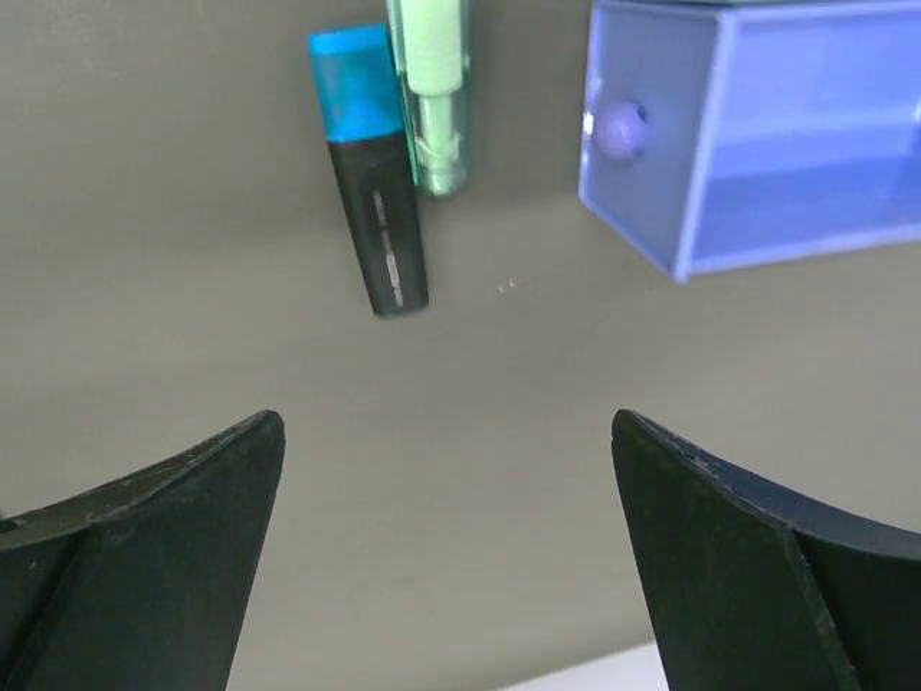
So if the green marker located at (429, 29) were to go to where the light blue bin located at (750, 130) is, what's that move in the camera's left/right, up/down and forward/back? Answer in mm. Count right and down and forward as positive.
[132, 11, 55]
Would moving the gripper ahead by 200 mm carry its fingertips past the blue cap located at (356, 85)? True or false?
true
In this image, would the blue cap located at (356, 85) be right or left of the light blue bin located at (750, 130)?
left
